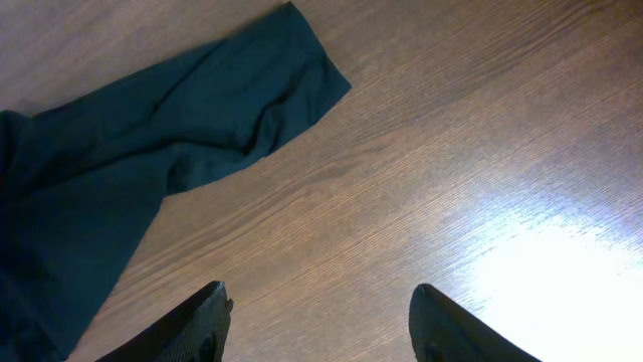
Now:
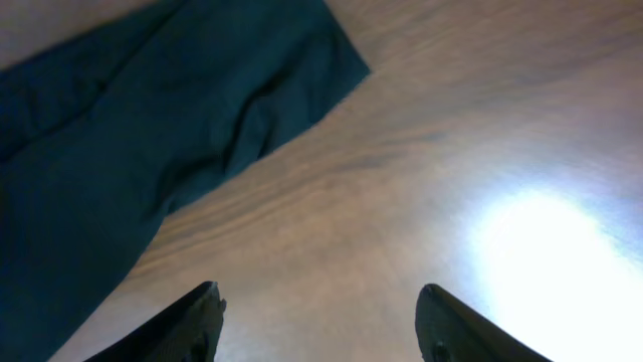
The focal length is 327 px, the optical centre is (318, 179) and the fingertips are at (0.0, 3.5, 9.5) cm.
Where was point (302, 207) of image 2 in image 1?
[288, 212]
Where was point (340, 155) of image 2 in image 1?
[313, 168]
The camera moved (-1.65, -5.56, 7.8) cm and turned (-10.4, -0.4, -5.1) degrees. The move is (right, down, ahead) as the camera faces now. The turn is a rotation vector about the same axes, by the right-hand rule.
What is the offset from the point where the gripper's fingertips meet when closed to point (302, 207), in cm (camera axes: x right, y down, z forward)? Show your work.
Same point in image 1: (288, 212)
Lens distortion: small
Without the rotation = (288, 212) rotated by (10.4, 0.4, 5.1) degrees = (290, 150)
Disparity in y = 150 − 207 = -57 px
Pixels from centre = 150 − 179 = -29 px
Depth = (focal length × move down − pixels from centre × move ahead) ÷ disparity = (327 × (-5.56) − (-29) × 7.8) ÷ (-57) = (-1818.12 − (-226.2)) ÷ (-57) = -1591.92 ÷ (-57) = 27.9 cm
Right of the camera = (x − centre x) × depth ÷ focal length = (302 − 318) × 27.9 ÷ 327 = -1.4 cm
Down from the camera = (y − centre y) × depth ÷ focal length = (207 − 179) × 27.9 ÷ 327 = 2.4 cm
Offset = (right, down, depth) − fingertips = (-1.4, 2.4, 27.9) − (0.0, 3.5, 9.5) = (-1.4, -1.1, 18.4) cm
Between the fingers? no
